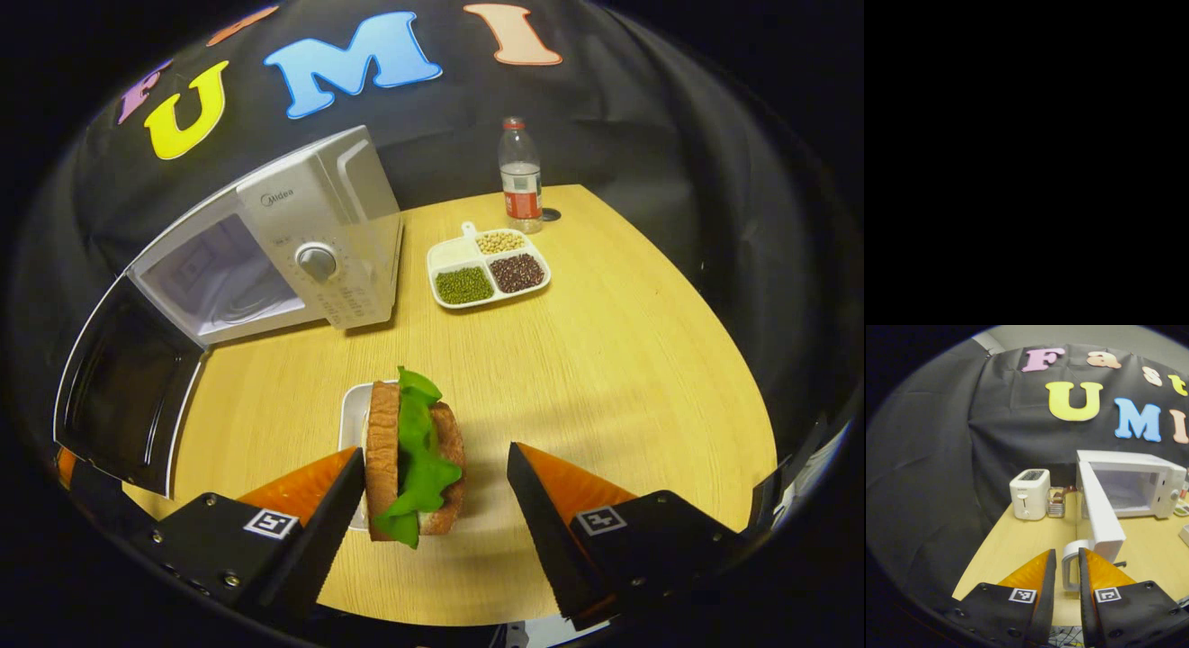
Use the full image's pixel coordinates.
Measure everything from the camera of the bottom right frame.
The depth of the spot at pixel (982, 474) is 93.6 centimeters.
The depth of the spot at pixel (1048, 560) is 10.8 centimeters.
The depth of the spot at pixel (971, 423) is 79.9 centimeters.
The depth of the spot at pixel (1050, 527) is 52.5 centimeters.
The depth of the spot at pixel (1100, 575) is 7.4 centimeters.
